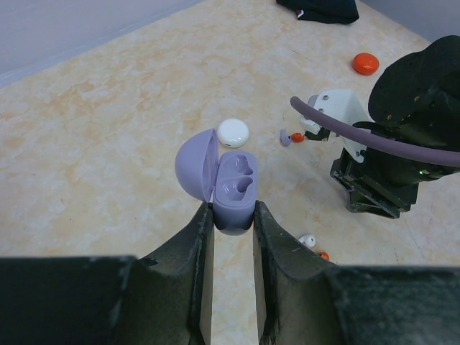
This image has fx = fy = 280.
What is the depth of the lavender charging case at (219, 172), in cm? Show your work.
Physical span ≈ 4.6 cm
Opposite edges: (189, 138), (253, 212)
Span in the image = √((253 − 189)² + (212 − 138)²) = 98 px
Depth = focal length × physical span / span in the image = 280 × 4.6 / 98 = 13.1 cm
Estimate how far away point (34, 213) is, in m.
0.36
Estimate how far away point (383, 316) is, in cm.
3.0
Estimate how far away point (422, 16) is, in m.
0.63
